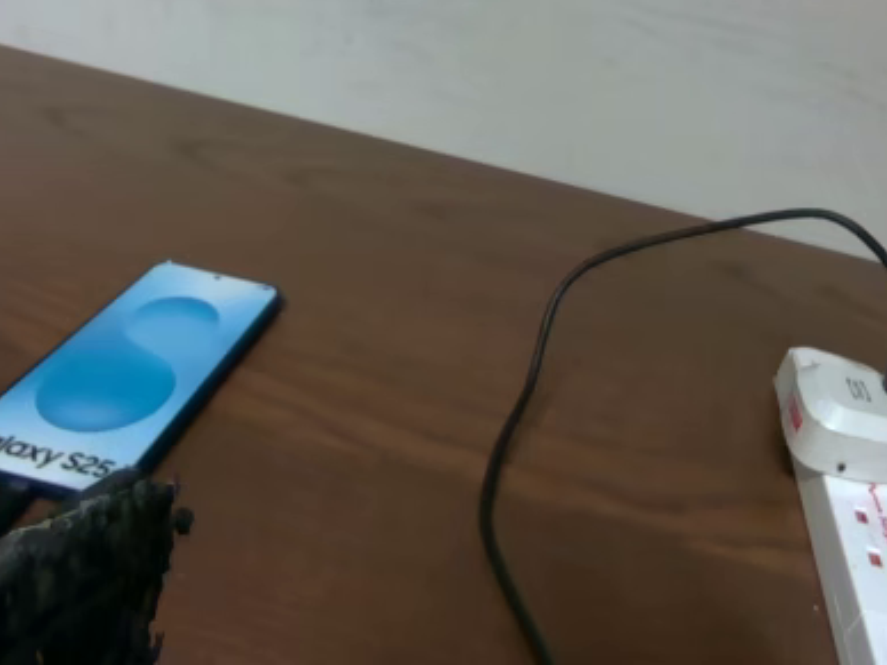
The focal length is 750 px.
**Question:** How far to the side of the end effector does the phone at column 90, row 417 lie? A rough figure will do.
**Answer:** Left 18cm

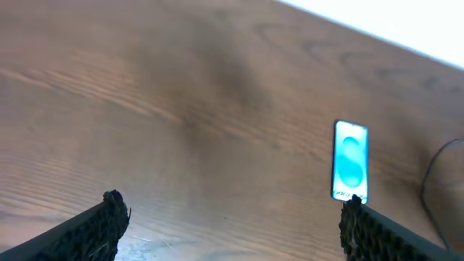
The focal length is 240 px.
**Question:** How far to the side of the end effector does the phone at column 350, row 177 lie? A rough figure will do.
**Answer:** Right 22cm

